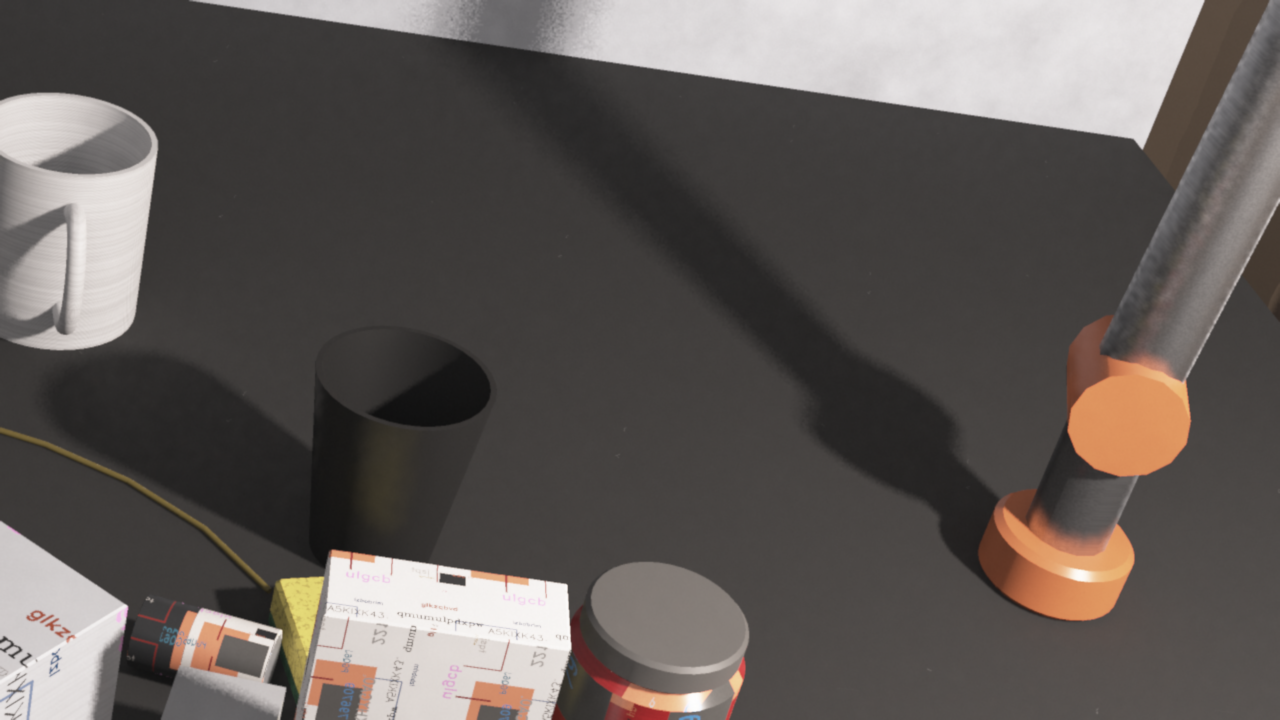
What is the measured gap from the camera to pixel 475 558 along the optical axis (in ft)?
3.45

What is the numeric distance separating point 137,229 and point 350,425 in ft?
0.75

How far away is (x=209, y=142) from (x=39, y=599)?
0.64 metres

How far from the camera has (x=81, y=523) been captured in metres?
1.00

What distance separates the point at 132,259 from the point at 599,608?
391 mm

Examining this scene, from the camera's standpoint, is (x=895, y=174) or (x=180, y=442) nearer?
(x=180, y=442)

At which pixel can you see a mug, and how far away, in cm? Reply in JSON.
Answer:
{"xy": [71, 218], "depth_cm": 105.6}

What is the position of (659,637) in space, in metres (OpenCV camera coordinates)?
(0.008, 0.116, 0.864)

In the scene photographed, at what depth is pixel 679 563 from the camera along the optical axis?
1.09 meters

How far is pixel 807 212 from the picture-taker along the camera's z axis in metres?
1.48

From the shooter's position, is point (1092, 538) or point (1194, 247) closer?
point (1194, 247)

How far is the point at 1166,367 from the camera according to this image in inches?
41.78

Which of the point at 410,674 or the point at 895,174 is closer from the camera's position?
the point at 410,674

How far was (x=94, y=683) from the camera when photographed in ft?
2.55

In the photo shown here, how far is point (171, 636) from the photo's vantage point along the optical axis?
90.9cm

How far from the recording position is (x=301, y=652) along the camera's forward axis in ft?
3.04

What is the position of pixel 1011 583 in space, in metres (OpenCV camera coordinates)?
(0.202, 0.122, 1.129)

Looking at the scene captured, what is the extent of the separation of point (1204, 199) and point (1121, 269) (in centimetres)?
51.2

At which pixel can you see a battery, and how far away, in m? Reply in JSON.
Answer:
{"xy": [201, 642], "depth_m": 0.909}
